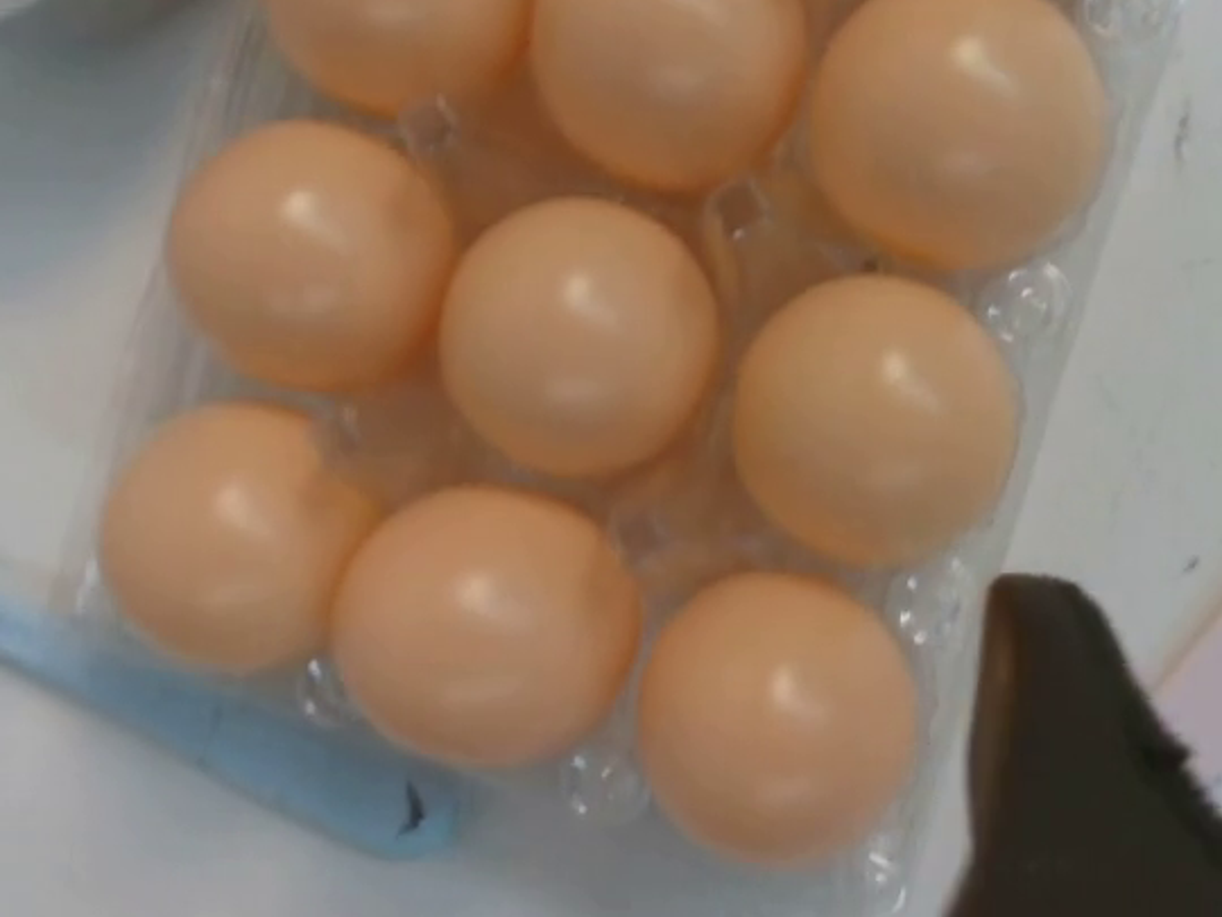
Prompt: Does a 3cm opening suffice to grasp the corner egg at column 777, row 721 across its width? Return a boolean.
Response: false

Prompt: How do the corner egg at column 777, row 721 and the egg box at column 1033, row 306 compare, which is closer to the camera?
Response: corner egg

